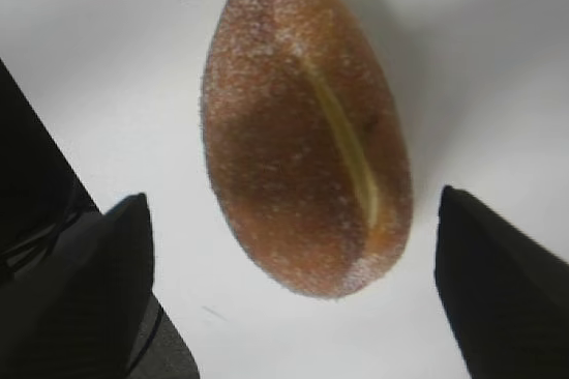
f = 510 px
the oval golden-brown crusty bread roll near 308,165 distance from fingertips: 22 millimeters
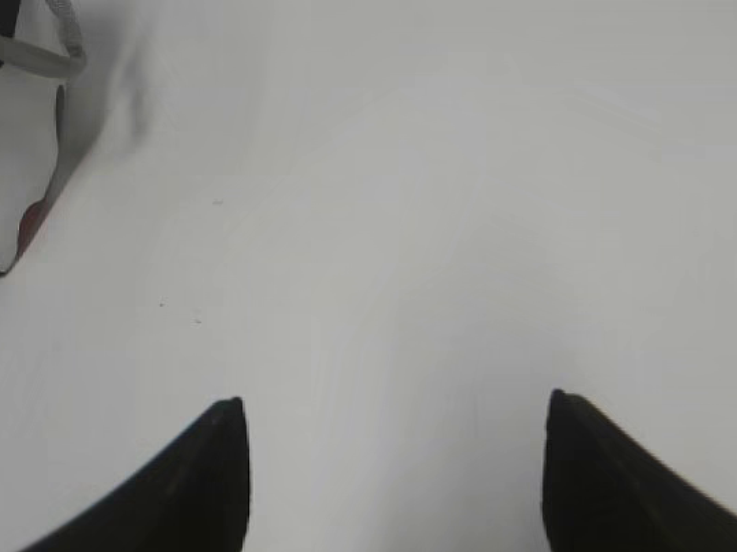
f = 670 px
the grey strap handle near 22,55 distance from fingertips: 379 millimeters
